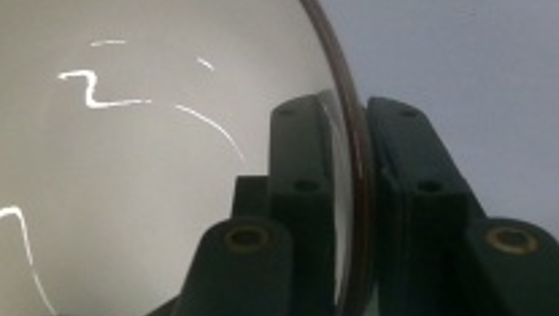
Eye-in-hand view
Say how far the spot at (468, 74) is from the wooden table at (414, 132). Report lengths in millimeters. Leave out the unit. not visible
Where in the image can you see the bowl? (31, 163)
